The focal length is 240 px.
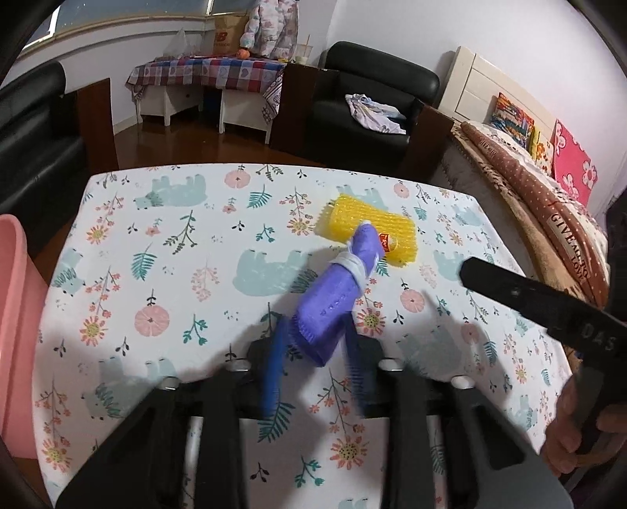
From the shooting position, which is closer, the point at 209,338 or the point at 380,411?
the point at 380,411

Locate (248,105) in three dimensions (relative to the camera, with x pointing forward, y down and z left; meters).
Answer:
(1.207, -0.920, 0.397)

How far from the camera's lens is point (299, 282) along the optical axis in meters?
0.160

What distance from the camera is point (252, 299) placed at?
5.67 inches

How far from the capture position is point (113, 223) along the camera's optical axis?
0.144 m

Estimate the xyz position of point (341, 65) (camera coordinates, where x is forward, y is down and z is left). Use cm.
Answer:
(124.2, -130.2, -18.2)

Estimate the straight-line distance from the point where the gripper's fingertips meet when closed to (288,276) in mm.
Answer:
42

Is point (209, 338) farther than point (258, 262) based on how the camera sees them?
No

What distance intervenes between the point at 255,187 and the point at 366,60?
1.654 m

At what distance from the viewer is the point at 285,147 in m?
1.288

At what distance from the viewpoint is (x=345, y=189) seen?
240 mm

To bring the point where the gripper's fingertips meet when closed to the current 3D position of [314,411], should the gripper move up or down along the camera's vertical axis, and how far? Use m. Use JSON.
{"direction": "down", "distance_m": 0.046}

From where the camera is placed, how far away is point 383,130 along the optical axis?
102.9cm

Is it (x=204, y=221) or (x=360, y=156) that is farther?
(x=360, y=156)

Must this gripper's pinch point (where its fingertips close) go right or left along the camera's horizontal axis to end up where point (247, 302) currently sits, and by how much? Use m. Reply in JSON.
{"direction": "left", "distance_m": 0.040}

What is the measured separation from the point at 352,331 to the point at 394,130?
3.946ft

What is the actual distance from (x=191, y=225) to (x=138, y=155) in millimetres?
1429

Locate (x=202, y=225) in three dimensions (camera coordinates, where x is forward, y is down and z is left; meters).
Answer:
(0.170, -0.025, 0.086)

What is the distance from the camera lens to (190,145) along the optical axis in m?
1.213

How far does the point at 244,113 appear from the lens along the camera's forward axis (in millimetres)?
1256

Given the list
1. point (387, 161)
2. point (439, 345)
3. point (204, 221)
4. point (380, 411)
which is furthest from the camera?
point (387, 161)

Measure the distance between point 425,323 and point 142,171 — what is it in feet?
0.926

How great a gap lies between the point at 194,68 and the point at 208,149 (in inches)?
23.44

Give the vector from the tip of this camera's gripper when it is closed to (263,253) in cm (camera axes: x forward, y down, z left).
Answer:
(3.9, -3.8, 3.6)

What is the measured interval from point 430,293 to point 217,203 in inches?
7.55

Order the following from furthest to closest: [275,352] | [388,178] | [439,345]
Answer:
[388,178]
[439,345]
[275,352]

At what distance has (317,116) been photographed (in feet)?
3.550
